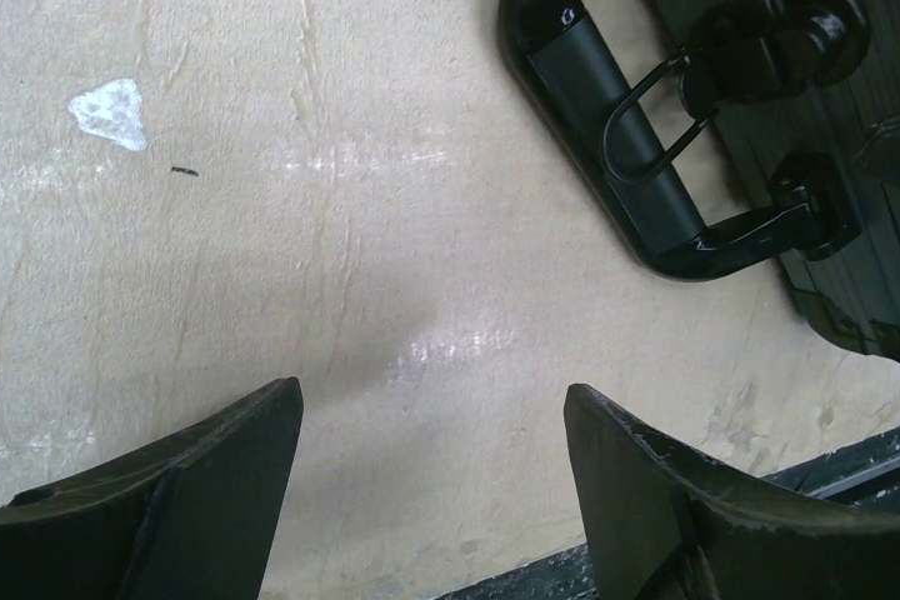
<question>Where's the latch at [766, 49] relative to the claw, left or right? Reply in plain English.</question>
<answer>Relative to the end effector, the latch at [766, 49] falls on the right.</answer>
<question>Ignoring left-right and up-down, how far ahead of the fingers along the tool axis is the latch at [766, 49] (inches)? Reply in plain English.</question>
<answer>Moving straight along its axis, the tool tip reaches the level of the latch at [766, 49] after 3 inches.</answer>
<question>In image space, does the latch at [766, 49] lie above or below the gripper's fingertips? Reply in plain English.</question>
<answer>In the photo, the latch at [766, 49] is above the gripper's fingertips.</answer>
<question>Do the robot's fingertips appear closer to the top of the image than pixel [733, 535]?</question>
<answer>Yes.</answer>
